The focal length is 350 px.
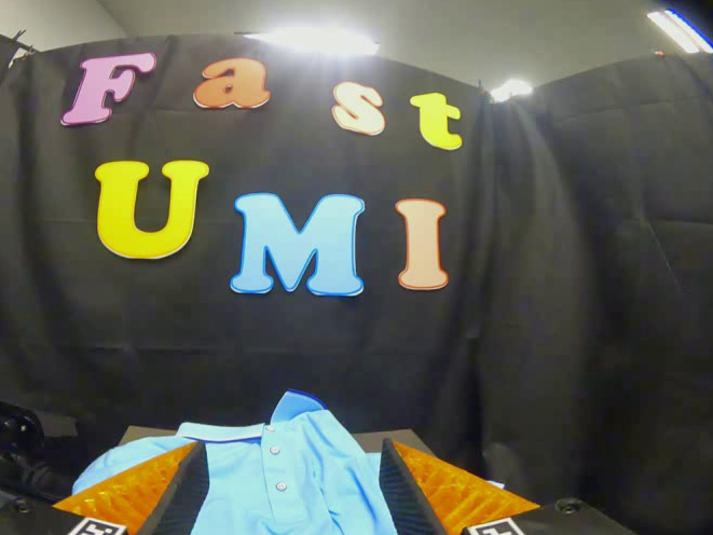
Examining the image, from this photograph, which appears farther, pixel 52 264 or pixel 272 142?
pixel 272 142

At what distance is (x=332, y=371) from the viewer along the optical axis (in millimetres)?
955

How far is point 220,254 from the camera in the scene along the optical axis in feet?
2.94

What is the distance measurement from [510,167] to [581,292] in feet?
1.79

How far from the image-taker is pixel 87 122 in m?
0.74

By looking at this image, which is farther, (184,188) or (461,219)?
(461,219)

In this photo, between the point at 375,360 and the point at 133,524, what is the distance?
969 millimetres

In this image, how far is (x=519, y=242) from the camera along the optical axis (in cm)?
102.5

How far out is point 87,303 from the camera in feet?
2.43

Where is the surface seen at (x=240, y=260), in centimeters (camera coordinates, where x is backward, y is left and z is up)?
(-91.2, 31.0, 2.6)

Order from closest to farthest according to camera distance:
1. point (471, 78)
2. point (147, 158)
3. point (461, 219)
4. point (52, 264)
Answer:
point (52, 264) → point (147, 158) → point (461, 219) → point (471, 78)

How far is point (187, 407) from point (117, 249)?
1.776 feet

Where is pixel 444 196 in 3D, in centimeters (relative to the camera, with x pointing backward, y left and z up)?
(-110.7, -29.0, 26.5)

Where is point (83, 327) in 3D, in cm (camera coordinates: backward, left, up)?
(-72.5, 72.2, -16.3)

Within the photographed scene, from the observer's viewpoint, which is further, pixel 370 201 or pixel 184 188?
pixel 370 201

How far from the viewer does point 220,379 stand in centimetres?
86.3

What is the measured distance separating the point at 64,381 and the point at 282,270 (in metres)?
0.72

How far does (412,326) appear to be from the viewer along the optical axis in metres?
1.03

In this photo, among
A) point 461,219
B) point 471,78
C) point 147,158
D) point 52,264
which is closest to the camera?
point 52,264

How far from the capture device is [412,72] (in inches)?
45.20

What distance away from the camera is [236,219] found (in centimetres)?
91.7

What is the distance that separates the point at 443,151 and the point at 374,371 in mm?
853

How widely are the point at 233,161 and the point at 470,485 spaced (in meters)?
1.01
